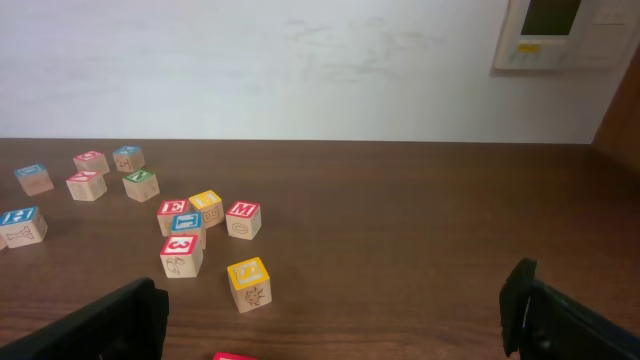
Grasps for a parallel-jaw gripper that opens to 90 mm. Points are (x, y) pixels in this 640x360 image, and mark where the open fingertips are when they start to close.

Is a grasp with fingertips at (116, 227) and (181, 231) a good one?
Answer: No

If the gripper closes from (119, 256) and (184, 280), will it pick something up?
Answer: No

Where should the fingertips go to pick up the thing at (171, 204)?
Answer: [[149, 233], [217, 236]]

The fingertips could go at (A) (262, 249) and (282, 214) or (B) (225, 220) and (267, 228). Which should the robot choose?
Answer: B

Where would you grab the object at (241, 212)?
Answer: [[224, 222], [266, 229]]

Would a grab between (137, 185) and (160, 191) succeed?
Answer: Yes

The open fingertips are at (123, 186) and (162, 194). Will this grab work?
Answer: Yes

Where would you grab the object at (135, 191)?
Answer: [[118, 196], [166, 184]]

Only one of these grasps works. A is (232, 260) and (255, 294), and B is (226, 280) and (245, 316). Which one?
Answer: B

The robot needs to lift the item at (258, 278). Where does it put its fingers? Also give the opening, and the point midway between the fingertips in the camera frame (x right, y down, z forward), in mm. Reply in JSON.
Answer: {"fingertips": [[221, 301], [277, 282]], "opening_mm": 53, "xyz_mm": [-62, 104, 300]}

